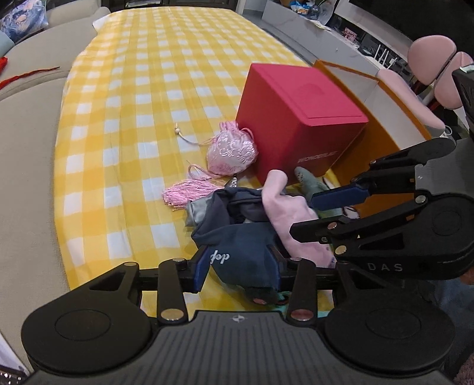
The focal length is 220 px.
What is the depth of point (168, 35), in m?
0.471
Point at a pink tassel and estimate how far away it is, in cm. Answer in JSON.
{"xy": [189, 194], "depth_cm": 24.7}
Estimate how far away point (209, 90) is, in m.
0.360
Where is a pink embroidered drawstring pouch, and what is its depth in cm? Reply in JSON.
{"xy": [231, 151], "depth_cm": 25.2}
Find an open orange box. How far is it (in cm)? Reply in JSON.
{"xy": [382, 142], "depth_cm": 22.4}
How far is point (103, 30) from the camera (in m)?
0.454
